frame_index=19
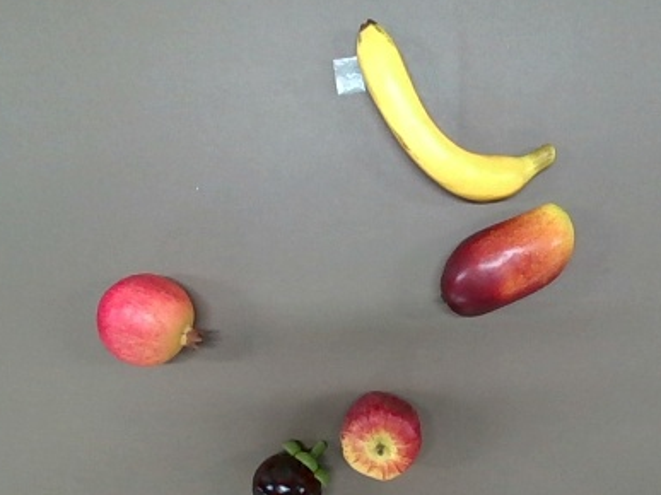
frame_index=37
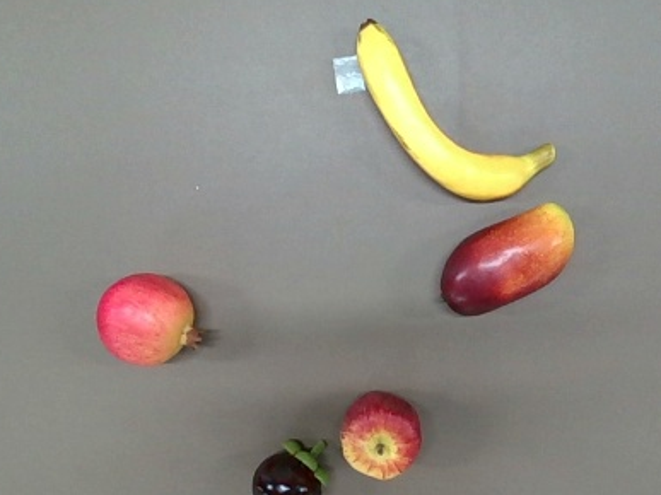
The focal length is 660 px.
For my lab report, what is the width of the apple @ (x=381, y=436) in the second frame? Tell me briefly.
Around 0.068 metres, I'd say.
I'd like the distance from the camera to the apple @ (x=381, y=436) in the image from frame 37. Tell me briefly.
Somewhere near 0.546 metres.
